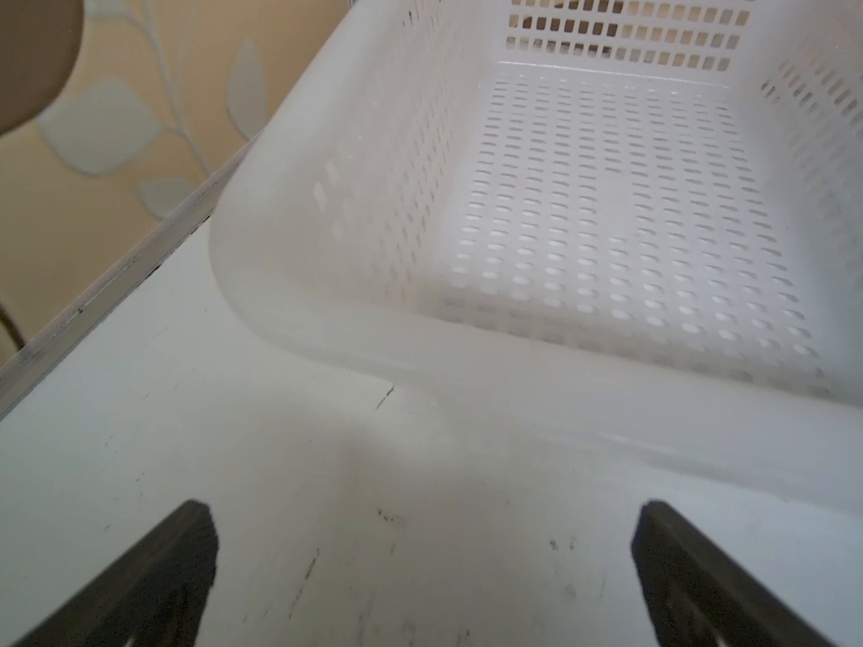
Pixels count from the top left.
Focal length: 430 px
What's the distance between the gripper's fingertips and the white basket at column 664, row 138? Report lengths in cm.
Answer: 28.8 cm
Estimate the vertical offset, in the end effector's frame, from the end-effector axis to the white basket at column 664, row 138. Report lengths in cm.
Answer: up 4.0 cm
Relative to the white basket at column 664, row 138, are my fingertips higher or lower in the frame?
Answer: lower
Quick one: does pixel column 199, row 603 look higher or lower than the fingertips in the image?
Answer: lower
